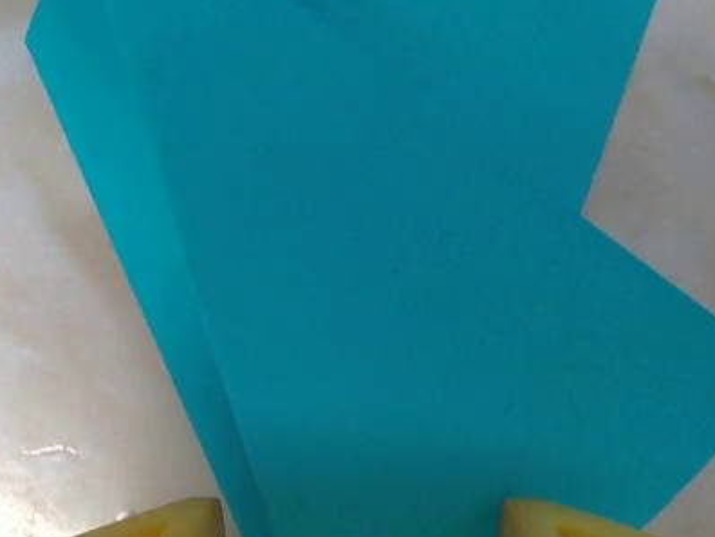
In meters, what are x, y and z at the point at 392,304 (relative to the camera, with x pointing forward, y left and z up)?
(0.109, -0.005, -0.005)

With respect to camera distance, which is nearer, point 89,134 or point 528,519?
point 528,519

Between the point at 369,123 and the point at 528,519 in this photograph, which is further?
the point at 369,123

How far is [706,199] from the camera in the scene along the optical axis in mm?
128

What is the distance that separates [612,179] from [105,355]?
9.2cm

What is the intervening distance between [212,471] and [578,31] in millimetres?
98

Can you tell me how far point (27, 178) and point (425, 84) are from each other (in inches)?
2.64

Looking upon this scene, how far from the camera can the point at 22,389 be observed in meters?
0.114

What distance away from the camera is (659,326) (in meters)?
0.122

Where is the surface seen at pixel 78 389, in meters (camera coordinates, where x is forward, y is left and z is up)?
(0.115, 0.045, -0.020)

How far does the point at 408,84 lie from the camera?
0.386 feet

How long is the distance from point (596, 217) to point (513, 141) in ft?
0.066

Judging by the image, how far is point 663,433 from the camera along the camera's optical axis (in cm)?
12.1

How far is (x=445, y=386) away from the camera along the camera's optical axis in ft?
0.359

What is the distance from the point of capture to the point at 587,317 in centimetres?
11.8

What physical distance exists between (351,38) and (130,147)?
0.130ft

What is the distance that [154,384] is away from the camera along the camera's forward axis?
0.116 meters

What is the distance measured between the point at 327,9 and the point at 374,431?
2.69 inches

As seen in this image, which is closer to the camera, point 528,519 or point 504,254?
point 528,519

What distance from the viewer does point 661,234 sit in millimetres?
126

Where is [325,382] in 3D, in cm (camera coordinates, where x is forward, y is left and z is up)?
(10.6, 0.5, -1.7)
